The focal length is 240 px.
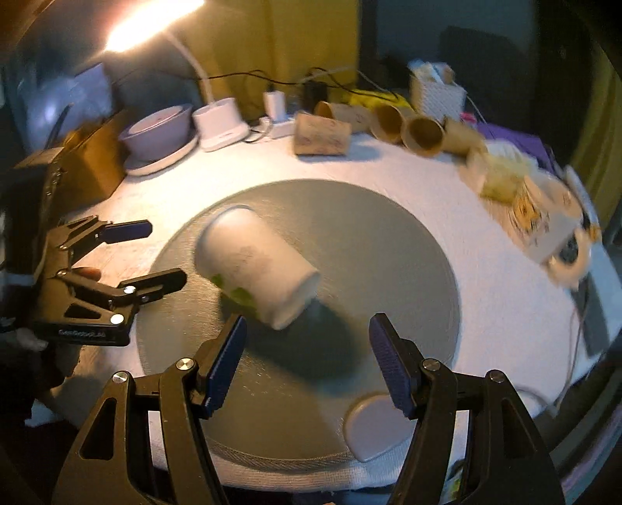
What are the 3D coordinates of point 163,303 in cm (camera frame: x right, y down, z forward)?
(-14.3, 4.9, 20.3)

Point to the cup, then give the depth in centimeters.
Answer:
[257,267], 15.1 centimeters

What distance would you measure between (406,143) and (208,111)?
1.237 ft

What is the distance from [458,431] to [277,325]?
0.163m

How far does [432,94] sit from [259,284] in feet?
1.517

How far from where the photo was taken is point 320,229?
0.815 ft

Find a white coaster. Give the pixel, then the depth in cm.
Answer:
(374, 425), 12.5 cm

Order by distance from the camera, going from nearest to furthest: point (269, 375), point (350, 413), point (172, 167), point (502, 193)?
point (350, 413)
point (269, 375)
point (502, 193)
point (172, 167)

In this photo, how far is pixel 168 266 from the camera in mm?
232

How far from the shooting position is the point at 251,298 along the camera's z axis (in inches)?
5.99

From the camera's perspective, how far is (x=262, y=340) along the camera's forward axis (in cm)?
17.8

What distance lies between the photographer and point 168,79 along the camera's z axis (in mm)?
345

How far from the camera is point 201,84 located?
35.6cm

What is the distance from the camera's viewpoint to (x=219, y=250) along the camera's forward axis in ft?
0.516

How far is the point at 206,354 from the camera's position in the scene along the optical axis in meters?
0.082

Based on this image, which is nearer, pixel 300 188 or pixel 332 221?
pixel 332 221

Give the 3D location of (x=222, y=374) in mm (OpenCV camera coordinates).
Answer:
(-32, 45, 78)

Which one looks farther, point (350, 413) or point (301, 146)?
point (301, 146)

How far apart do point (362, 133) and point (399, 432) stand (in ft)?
1.475
